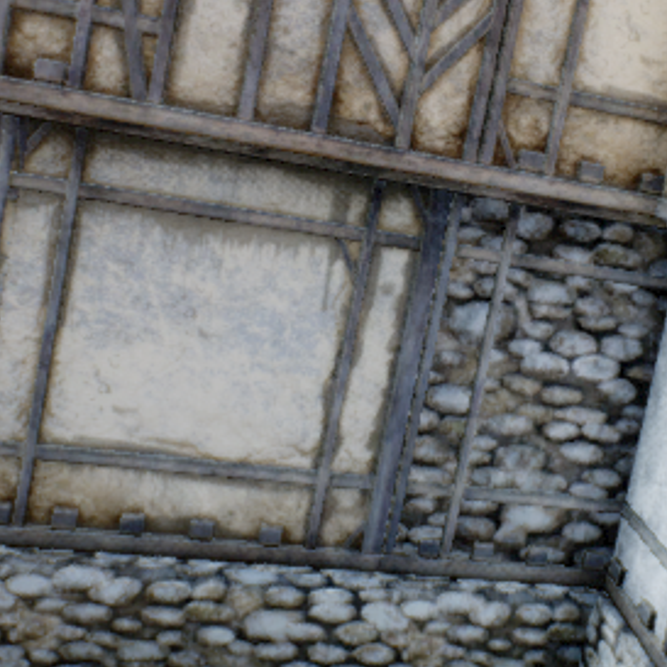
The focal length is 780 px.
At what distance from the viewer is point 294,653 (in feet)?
20.4

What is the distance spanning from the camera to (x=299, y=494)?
6.09 m

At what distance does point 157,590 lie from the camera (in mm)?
5983

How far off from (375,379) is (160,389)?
4.89ft

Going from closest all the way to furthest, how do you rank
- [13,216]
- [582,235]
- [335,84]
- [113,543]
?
[335,84] → [13,216] → [582,235] → [113,543]

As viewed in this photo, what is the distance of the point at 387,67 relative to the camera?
4582 millimetres

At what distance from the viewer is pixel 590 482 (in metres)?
6.28

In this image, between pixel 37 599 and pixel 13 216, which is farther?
pixel 37 599

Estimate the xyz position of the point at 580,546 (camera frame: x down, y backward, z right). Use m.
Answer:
(1.60, -6.44, 1.96)

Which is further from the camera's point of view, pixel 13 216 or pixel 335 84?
pixel 13 216

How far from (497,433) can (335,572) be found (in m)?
1.53

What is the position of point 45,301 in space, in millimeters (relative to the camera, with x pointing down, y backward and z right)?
(-262, -5486, -1881)

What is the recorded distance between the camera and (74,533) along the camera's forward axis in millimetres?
5970

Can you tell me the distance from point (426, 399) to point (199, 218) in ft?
6.91

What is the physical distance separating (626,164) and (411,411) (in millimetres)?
2358

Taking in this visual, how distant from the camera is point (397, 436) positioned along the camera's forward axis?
19.6 ft

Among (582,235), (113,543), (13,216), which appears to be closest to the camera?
(13,216)

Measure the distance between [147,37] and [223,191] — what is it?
4.00 ft

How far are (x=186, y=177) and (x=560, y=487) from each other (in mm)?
3662

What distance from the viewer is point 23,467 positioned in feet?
19.0

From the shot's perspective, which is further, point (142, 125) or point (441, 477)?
point (441, 477)

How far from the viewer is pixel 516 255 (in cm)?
561

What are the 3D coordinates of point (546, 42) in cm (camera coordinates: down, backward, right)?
(-183, -460, 135)
